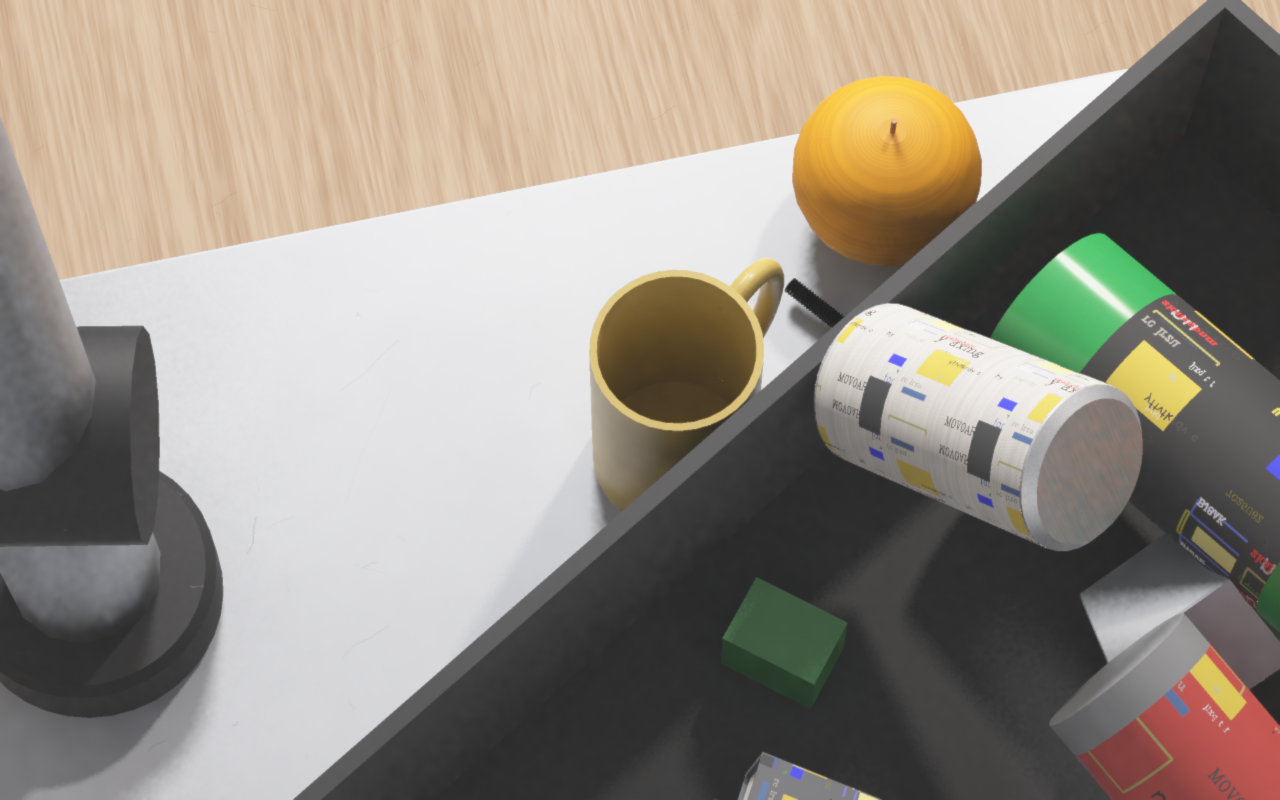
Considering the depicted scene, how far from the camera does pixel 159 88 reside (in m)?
2.339

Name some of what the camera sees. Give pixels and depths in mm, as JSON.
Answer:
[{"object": "block", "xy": [783, 642], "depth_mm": 1438}, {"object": "can", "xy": [979, 425], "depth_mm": 1324}]

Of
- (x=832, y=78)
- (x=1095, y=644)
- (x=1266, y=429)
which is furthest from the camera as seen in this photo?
(x=832, y=78)

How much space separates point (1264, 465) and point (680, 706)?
0.266m

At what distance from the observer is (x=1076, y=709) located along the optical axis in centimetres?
133.6

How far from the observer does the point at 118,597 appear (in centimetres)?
141.1

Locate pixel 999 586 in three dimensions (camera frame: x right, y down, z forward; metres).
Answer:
(0.152, 0.079, 1.483)

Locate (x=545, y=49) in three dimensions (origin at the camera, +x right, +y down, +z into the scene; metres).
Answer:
(-0.063, -0.235, 2.351)

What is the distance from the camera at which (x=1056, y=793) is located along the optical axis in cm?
144.9

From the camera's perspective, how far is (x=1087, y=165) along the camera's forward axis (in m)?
1.479

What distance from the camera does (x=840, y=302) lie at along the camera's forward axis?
1.536 m

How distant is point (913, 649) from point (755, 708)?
71 millimetres

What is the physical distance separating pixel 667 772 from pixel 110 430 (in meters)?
0.306

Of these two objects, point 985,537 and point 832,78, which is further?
point 832,78

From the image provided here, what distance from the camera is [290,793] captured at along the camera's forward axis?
1.452 m

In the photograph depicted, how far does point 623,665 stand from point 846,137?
0.242 meters

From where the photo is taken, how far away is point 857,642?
147.4 centimetres

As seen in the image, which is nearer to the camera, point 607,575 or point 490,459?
point 607,575
